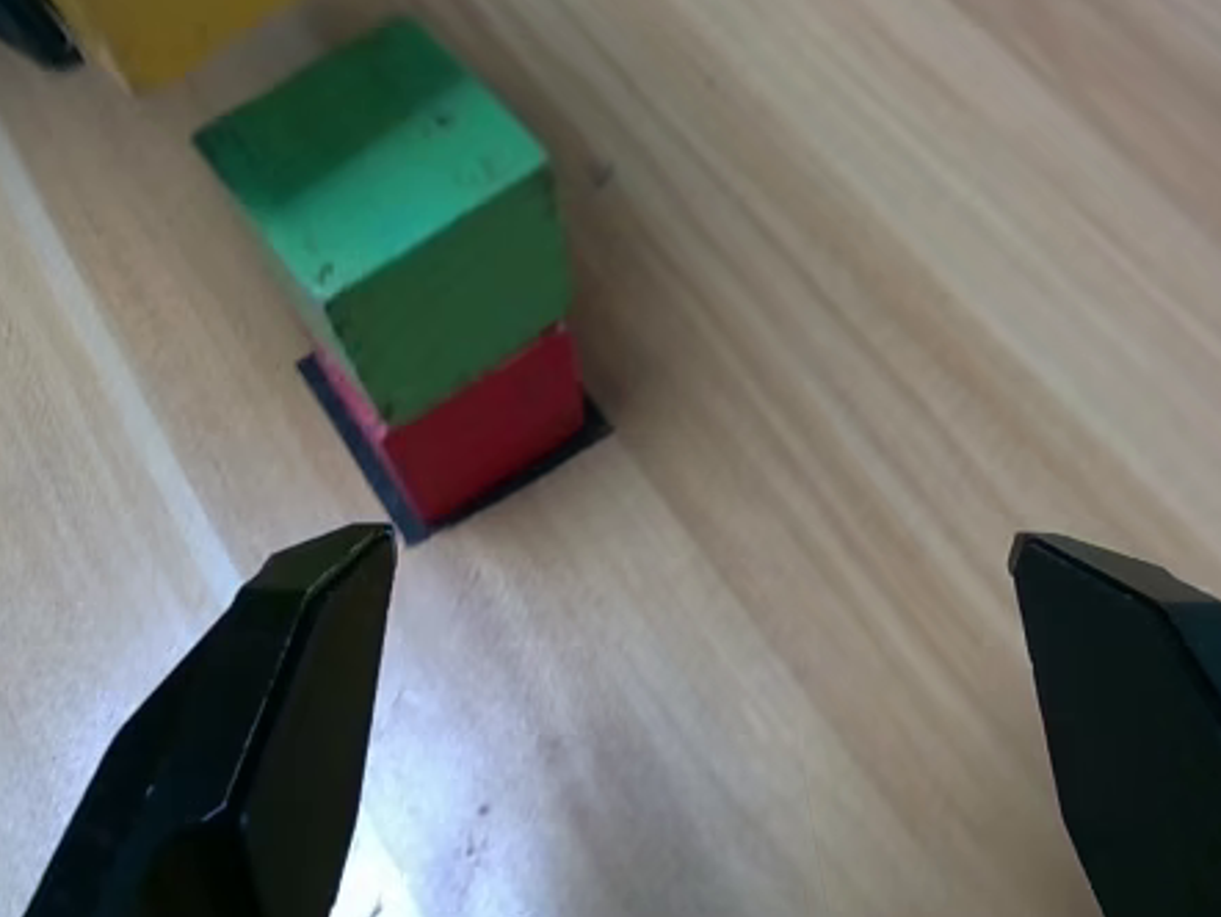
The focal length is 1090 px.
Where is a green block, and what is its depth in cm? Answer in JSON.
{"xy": [396, 189], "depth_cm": 15.9}
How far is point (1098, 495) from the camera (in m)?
0.217
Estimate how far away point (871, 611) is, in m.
0.210
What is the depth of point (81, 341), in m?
0.246
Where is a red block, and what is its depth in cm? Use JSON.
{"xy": [520, 410], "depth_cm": 20.6}
